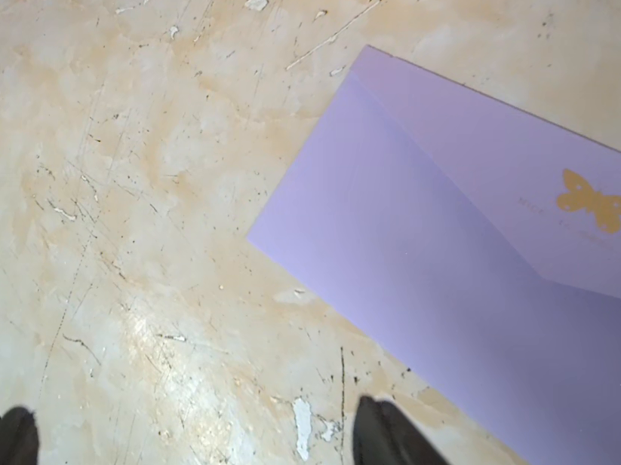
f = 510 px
> Can you tell if pixel (x=85, y=205) is more than 38 centimetres away from the camera?
nope
> Can you tell if the lilac envelope seen at (x=589, y=319) is more than 11 centimetres away from the camera?
yep
> Can you tell if pixel (x=526, y=149) is more than 40 centimetres away from the camera?
nope
> Can you tell if pixel (x=338, y=319) is more than 30 centimetres away from the camera?
nope
> Can you tell if pixel (x=407, y=431) is more than 20 centimetres away from the camera?
nope
> Can you tell if pixel (x=532, y=273) is more than 39 centimetres away from the camera?
nope
> I want to know how far pixel (x=424, y=18) is from the camera.
25.6 centimetres
> quick q: pixel (x=41, y=382) under 42 centimetres from the cam?
yep
